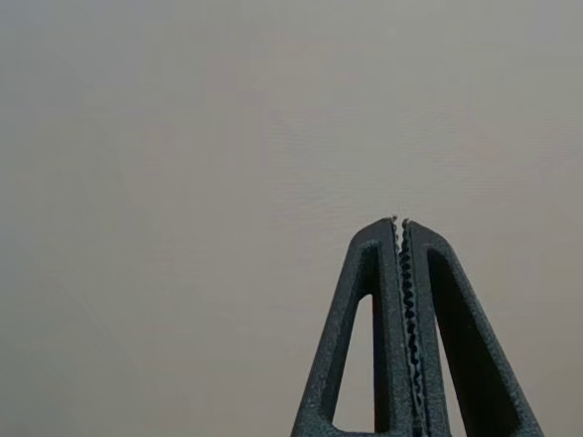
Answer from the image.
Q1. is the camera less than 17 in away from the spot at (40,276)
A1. no

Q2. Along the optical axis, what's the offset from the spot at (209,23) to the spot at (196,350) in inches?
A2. 4.5 in

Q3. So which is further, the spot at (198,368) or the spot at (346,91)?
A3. the spot at (198,368)

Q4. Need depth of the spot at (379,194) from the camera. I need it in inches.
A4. 19.9 in

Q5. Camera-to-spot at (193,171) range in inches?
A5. 20.4 in

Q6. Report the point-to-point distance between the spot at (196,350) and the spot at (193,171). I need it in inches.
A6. 6.8 in

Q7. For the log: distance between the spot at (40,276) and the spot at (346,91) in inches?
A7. 12.4 in

